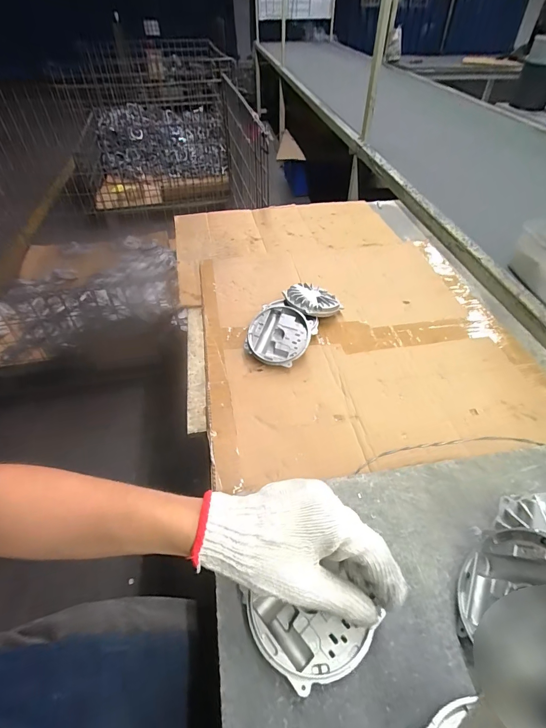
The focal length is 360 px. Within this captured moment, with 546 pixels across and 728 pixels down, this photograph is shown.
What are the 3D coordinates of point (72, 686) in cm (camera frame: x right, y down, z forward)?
(-20.6, 33.0, 36.8)

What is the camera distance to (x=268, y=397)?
57.6 cm

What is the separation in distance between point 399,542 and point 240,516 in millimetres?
184

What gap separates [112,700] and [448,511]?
40.0 cm

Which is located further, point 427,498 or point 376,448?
point 376,448

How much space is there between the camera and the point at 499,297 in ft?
2.471

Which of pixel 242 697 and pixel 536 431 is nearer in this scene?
pixel 242 697

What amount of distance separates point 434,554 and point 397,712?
0.425 ft

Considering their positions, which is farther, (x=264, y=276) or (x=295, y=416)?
(x=264, y=276)

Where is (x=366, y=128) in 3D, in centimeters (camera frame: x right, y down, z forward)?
(39.5, -99.0, 149.9)

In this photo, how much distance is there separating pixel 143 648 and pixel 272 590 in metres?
0.261

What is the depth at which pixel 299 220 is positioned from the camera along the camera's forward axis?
102.6cm

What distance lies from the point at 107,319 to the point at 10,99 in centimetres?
138.6

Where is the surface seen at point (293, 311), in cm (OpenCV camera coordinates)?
(3.7, -9.4, 63.9)

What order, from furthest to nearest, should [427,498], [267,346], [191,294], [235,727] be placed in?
[191,294] > [267,346] > [427,498] > [235,727]

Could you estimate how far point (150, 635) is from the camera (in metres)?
0.422

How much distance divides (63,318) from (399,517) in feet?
4.947

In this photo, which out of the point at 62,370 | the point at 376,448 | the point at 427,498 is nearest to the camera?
the point at 427,498

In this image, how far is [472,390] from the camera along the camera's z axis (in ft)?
1.923

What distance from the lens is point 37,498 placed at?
0.305 metres

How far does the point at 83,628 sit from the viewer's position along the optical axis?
1.373ft

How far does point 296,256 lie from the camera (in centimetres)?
86.8

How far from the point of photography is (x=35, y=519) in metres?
0.301
